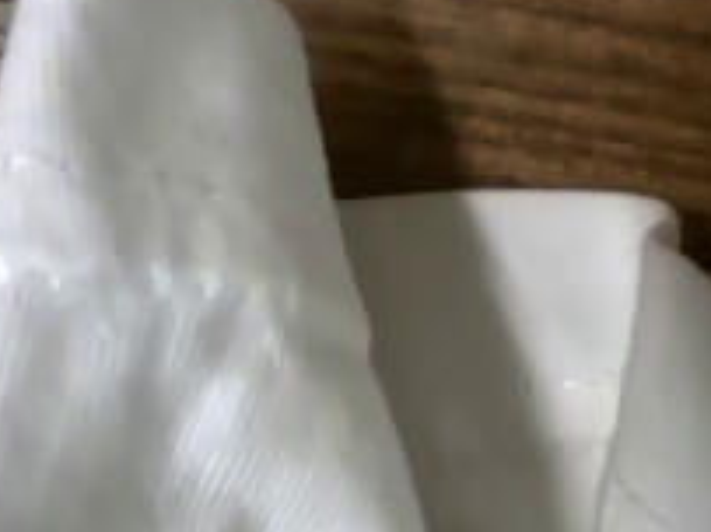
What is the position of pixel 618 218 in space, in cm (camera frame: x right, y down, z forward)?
(2.1, -0.4, 9.0)

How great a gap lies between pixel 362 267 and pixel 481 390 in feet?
0.04

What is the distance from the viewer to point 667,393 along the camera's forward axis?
0.08 metres

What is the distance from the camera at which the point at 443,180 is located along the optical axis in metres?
0.09

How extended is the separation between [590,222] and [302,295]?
0.94 inches

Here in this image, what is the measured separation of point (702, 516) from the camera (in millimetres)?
78

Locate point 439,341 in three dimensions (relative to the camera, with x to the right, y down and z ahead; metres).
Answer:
(0.007, 0.006, 0.090)

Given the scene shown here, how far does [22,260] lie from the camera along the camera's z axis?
3.26 inches

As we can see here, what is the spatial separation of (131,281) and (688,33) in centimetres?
4.7

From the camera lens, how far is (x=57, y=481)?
8.4 centimetres

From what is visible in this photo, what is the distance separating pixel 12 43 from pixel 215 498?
0.03 meters

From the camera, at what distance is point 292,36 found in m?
0.09

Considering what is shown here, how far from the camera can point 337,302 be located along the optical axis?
8.4 centimetres

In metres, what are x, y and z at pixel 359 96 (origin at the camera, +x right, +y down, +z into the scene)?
(0.001, -0.013, 0.094)

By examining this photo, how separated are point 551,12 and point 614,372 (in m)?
0.03

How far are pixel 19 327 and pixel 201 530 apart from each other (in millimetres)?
19

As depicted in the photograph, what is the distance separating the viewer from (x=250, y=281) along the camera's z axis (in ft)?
0.27

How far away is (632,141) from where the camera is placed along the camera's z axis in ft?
0.30
